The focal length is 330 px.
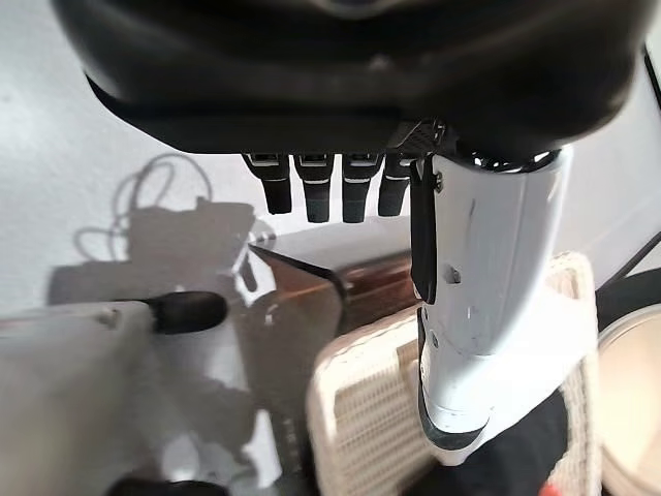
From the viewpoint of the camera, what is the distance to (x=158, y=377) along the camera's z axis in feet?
1.905

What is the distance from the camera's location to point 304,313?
0.681m

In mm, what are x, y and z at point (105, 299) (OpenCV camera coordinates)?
(-386, 92, 558)

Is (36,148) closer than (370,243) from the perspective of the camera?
Yes

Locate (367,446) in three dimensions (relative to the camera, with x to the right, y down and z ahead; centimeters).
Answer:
(2.2, 16.2, 26.9)

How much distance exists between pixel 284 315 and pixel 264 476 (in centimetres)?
30.3

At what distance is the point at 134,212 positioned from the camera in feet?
1.894

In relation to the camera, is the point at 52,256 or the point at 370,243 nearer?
the point at 52,256

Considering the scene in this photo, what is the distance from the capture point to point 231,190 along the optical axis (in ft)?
2.088

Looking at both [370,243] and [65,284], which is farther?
[370,243]

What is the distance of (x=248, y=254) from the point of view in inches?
25.34

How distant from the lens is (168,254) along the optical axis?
595 millimetres

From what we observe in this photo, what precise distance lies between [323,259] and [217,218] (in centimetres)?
22.2

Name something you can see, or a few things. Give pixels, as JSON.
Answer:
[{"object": "brown box", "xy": [363, 285]}]

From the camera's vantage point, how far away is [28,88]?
529 mm

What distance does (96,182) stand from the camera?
21.99 inches

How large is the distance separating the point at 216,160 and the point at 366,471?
1.810ft

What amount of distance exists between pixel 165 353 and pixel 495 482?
20.56 inches
